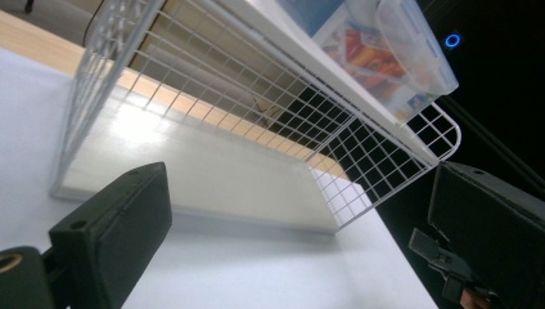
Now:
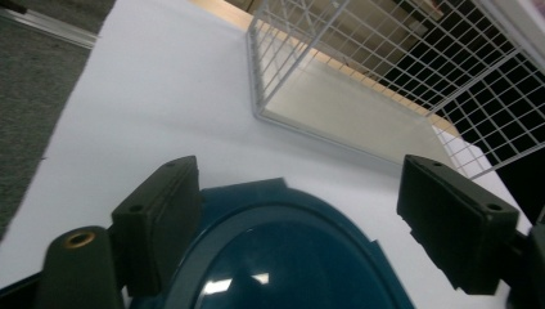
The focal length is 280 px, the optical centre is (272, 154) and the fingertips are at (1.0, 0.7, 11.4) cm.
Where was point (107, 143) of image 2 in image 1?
out of view
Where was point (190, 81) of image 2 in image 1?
out of view
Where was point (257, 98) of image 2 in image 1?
[59, 168]
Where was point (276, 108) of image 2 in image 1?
[85, 181]
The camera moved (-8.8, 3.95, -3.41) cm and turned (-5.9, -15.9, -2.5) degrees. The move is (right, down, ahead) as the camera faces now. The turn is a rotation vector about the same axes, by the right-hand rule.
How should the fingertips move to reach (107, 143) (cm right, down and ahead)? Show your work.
In image 1: out of view, so can't triangulate
Depth ≈ 19.0 cm
Right of the camera = (x - centre x) * depth / focal length = (107 - 272) * 19.0 / 280 = -11.2 cm
Down from the camera = (y - centre y) * depth / focal length = (143 - 154) * 19.0 / 280 = -0.7 cm
From the fingertips = (right, down, depth) - fingertips = (-11.2, -0.7, 19.0) - (1.0, 0.7, 11.4) = (-12.2, -1.4, 7.6) cm
If I closed now, would that point be between the fingertips? no
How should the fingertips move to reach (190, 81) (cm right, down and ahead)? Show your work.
In image 1: out of view, so can't triangulate
Depth ≈ 26.5 cm
Right of the camera = (x - centre x) * depth / focal length = (190 - 272) * 26.5 / 280 = -7.8 cm
Down from the camera = (y - centre y) * depth / focal length = (81 - 154) * 26.5 / 280 = -6.9 cm
From the fingertips = (right, down, depth) - fingertips = (-7.8, -6.9, 26.5) - (1.0, 0.7, 11.4) = (-8.8, -7.6, 15.1) cm
If I closed now, would that point be between the fingertips? no
